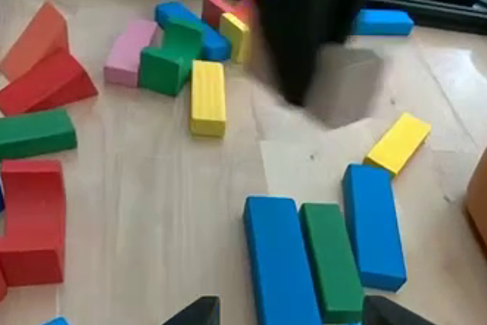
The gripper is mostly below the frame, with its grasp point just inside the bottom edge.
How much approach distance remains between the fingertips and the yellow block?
approximately 25.0 cm
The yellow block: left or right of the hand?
right
